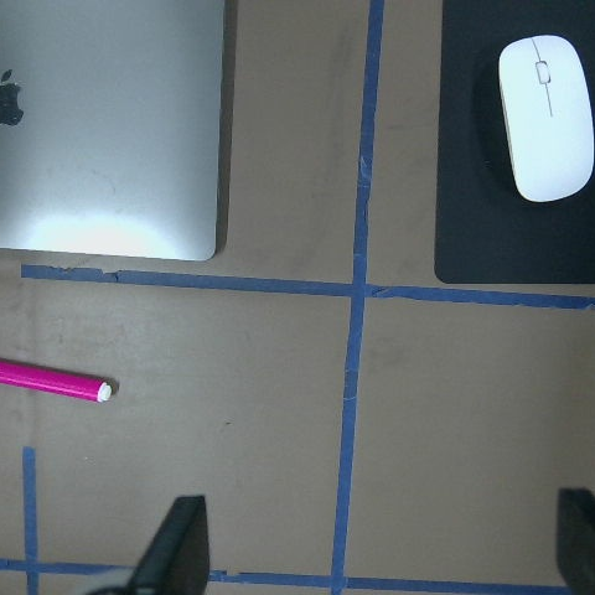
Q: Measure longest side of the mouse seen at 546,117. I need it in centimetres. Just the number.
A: 11.3
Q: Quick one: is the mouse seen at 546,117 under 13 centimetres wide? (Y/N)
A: Y
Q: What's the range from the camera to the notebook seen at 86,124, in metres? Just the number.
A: 0.405
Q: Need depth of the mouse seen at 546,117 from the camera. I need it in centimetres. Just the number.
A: 39.2
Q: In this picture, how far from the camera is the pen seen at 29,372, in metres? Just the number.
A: 0.429
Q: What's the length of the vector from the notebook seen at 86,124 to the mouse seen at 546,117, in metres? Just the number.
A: 0.318
